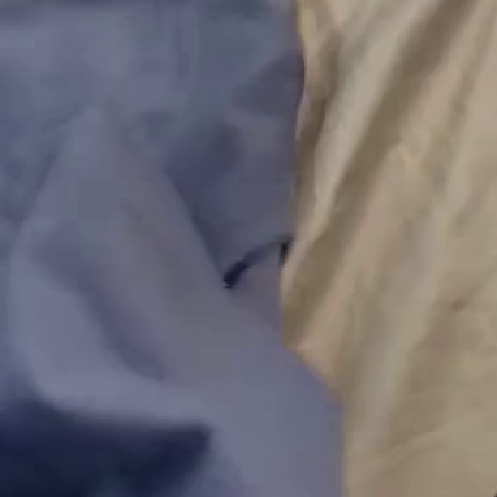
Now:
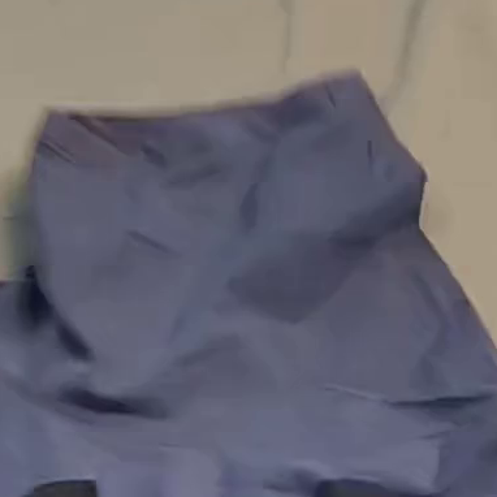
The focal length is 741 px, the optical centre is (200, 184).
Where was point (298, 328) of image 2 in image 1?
out of view
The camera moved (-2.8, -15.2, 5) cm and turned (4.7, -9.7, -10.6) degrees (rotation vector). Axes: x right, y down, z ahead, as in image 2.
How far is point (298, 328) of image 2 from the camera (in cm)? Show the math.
Same point in image 1: out of view, so can't triangulate
Estimated depth: about 26.7 cm
